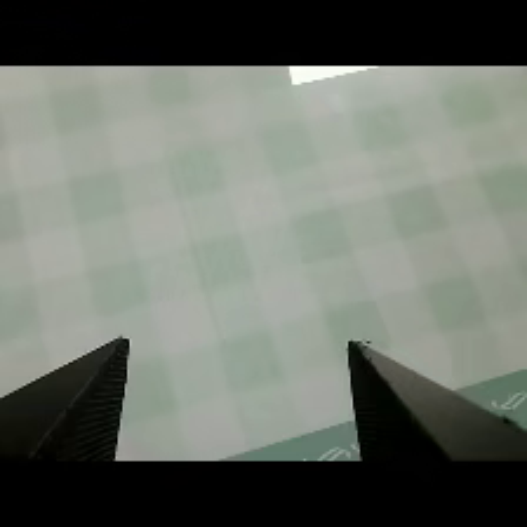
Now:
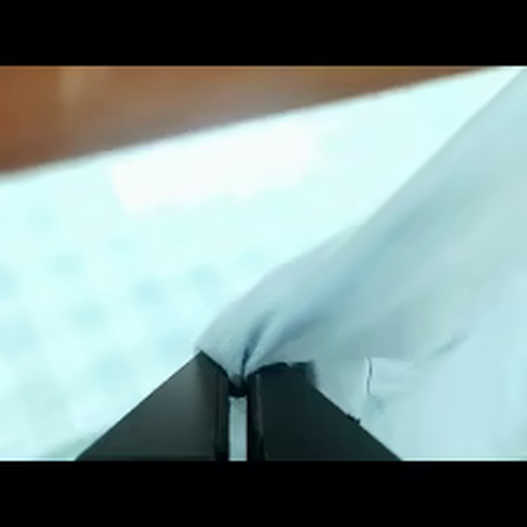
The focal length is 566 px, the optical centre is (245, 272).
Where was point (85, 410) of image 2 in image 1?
[187, 403]
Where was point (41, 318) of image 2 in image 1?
[136, 244]
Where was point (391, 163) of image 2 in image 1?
out of view
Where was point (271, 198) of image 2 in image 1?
out of view
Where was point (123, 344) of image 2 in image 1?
[256, 300]
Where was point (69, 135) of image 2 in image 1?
out of view
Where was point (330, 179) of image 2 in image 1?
out of view
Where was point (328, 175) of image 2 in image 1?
out of view
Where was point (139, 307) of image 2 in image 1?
[289, 239]
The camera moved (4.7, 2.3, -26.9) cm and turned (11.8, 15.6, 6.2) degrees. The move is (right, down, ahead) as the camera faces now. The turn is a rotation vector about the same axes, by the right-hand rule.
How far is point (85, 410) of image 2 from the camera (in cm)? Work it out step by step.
Same point in image 1: (187, 403)
Lens distortion: small
Without the rotation = (187, 403) rotated by (-11.8, -15.6, -6.2) degrees = (35, 564)
Disparity in y = 564 - 410 = 154 px
Pixels from centre = 564 - 272 = 292 px
Depth = (focal length * move down - pixels from centre * move ahead) / disparity = (566 * 2.3 - 292 * (-26.9)) / 154 = (1301.8 - (-7854.8)) / 154 = 9156.6 / 154 = 59.5 cm
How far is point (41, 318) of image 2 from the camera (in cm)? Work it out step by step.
Same point in image 1: (136, 244)
Lens distortion: small
Without the rotation = (136, 244) rotated by (-11.8, -15.6, -6.2) degrees = (-36, 387)
Disparity in x = -36 - 41 = -77 px
Pixels from centre = -36 - 245 = -281 px
Depth = (focal length * move right - pixels from centre * move ahead) / disparity = (566 * 4.7 - (-281) * (-26.9)) / (-77) = (2660.2 - 7558.9) / (-77) = -4898.7 / (-77) = 63.6 cm
